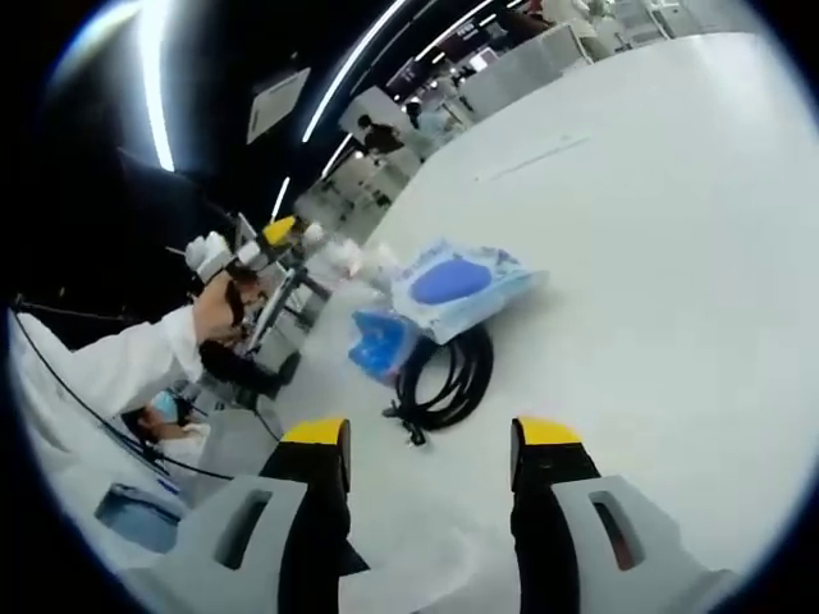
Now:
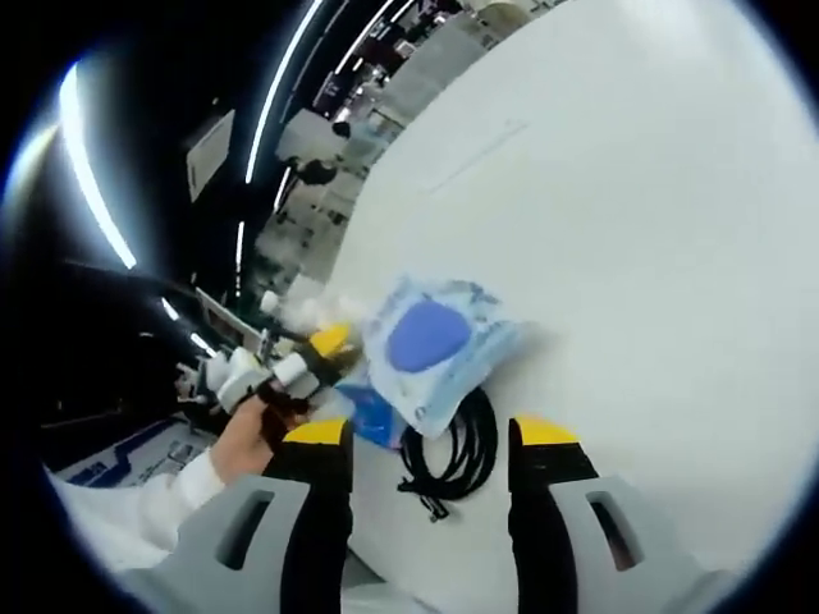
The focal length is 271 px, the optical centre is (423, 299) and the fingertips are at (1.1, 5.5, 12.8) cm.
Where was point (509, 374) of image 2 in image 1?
[517, 318]
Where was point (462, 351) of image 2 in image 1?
[480, 291]
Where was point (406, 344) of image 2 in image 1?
[430, 285]
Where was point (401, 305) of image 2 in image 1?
[433, 259]
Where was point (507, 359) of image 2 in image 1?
[520, 296]
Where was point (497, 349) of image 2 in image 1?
[512, 285]
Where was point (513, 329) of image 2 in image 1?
[530, 273]
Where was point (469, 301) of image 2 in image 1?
[494, 263]
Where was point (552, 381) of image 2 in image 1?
[551, 329]
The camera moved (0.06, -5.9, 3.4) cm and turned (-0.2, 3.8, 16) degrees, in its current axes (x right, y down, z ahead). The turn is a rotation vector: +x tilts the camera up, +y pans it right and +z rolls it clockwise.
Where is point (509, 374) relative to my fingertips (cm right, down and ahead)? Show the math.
Same point in image 1: (517, 318)
Lens distortion: small
With the camera's turn undone = (517, 318) rotated by (0.2, -3.8, -16) degrees = (499, 293)
Shift in y = 293 − 374 = -81 px
Pixels from centre = 293 − 299 = -6 px
Depth = (focal length × move down − pixels from centre × move ahead) ÷ shift = (271 × (-5.9) − (-6) × 3.4) ÷ (-81) = (-1598.9 − (-20.4)) ÷ (-81) = -1578.5 ÷ (-81) = 19.5 cm
Right of the camera ≈ 6.6 cm
Down from the camera ≈ 5.7 cm
From the fingertips = (right, down, depth) − fingertips = (6.6, 5.7, 19.5) − (1.1, 5.5, 12.8) = (5.5, 0.2, 6.7) cm
Would closing now pinch that exact spot? no
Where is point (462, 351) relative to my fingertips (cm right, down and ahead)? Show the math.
Same point in image 1: (480, 291)
Lens distortion: small
With the camera's turn undone = (480, 291) rotated by (0.2, -3.8, -16) degrees = (457, 277)
Shift in y = 277 − 351 = -74 px
Pixels from centre = 277 − 299 = -22 px
Depth = (focal length × move down − pixels from centre × move ahead) ÷ shift = (271 × (-5.9) − (-22) × 3.4) ÷ (-74) = (-1598.9 − (-74.8)) ÷ (-74) = -1524.1 ÷ (-74) = 20.6 cm
Right of the camera = (x − centre x) × depth ÷ focal length = (462 − 423) × 20.6 ÷ 271 = 3.0 cm
Down from the camera = (y − centre y) × depth ÷ focal length = (351 − 299) × 20.6 ÷ 271 = 4.0 cm
From the fingertips = (right, down, depth) − fingertips = (3.0, 4.0, 20.6) − (1.1, 5.5, 12.8) = (1.9, -1.5, 7.8) cm
Would closing now pinch that exact spot? no
